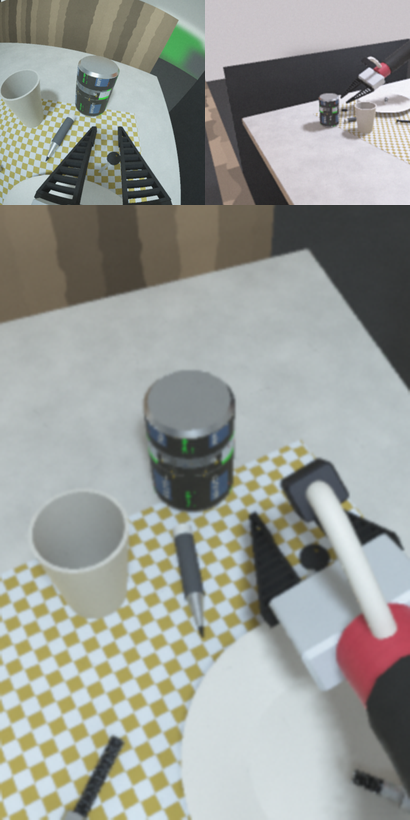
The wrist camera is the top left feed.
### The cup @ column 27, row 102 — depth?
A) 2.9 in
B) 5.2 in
B) 5.2 in

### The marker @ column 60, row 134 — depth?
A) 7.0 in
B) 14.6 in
A) 7.0 in

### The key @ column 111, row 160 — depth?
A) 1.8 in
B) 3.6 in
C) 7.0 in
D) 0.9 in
C) 7.0 in

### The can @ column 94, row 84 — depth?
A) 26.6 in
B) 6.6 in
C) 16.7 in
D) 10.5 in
B) 6.6 in

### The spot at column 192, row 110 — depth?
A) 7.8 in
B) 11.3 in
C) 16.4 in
C) 16.4 in

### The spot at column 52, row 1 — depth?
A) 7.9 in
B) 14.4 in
B) 14.4 in

